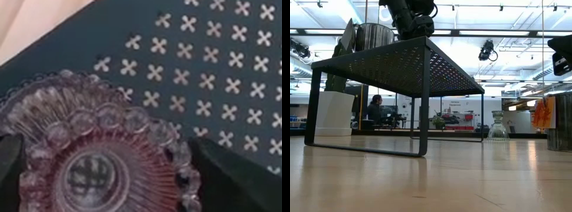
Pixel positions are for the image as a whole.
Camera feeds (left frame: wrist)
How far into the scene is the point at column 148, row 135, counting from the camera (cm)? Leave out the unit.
9.6

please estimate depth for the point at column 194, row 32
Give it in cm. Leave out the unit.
19.5

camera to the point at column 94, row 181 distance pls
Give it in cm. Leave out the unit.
9.5

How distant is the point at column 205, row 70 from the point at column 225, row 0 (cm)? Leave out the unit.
3.1

